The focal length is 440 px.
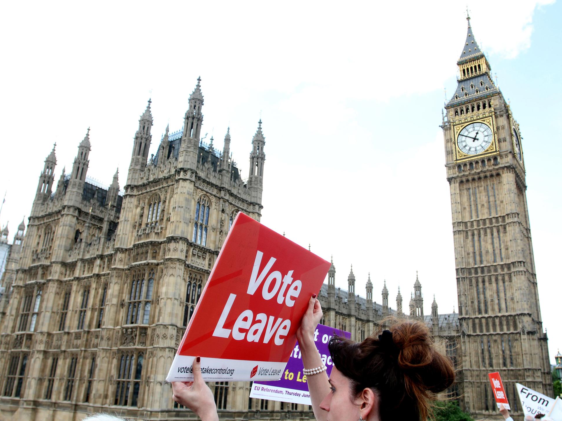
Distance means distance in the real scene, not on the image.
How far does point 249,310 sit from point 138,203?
2782cm

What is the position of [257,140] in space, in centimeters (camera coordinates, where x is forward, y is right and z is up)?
(3400, -182, 540)

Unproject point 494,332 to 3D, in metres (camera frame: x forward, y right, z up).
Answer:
(51.48, 24.84, -14.21)

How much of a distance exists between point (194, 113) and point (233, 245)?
27.3 m

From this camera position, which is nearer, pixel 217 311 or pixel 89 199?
pixel 217 311

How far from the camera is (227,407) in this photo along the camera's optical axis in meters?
26.7

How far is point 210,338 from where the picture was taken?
3.65 meters

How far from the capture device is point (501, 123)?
2273 inches

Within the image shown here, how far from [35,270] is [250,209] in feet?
62.5

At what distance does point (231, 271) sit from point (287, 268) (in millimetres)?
765

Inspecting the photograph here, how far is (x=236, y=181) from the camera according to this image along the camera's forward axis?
32.0 m

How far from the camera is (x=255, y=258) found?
13.0ft

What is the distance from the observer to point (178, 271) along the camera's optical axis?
25817 millimetres

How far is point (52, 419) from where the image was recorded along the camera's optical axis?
95.4ft

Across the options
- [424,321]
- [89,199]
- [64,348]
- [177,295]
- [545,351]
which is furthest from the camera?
[545,351]

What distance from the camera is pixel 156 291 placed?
2617 centimetres

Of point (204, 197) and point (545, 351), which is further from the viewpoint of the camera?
point (545, 351)

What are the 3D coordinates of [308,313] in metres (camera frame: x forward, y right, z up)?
(4.64, 0.29, -1.08)

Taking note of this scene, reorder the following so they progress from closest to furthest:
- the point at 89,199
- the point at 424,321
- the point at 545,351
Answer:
1. the point at 424,321
2. the point at 89,199
3. the point at 545,351

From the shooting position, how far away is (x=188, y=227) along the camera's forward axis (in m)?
27.1

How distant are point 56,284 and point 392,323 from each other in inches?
1394

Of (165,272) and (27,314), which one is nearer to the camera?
(165,272)

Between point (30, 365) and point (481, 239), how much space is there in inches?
1974
